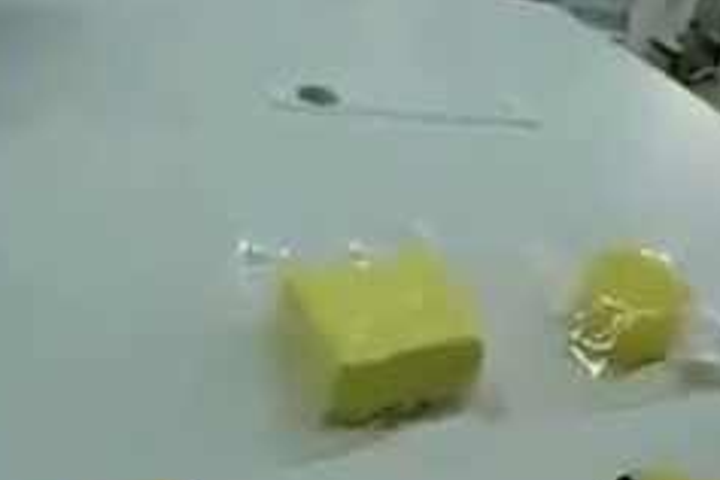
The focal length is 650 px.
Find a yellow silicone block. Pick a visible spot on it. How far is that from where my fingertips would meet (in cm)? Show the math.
Where the fingertips would meet: at (396, 439), depth ≈ 12.4 cm
Yellow silicone block: at (381, 338), depth ≈ 30.2 cm
Forward = object depth - fingertip depth = 30.2 - 12.4 = 17.8 cm
Right of the fingertips ≈ -1.1 cm
Down from the fingertips ≈ 2.0 cm
Distance = sqrt(forward^2 + right^2 + down^2) = sqrt(17.8^2 + (-1.1)^2 + 2.0^2) = 17.9 cm
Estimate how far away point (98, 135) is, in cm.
46.5
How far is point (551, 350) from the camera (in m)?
0.386
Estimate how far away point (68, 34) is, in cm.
61.3
